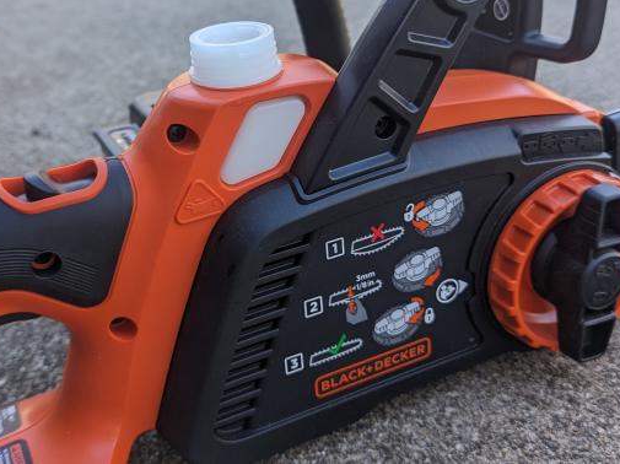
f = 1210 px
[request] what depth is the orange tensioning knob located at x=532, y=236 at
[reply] 0.500 metres
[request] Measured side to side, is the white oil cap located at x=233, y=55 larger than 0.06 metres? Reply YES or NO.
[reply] NO
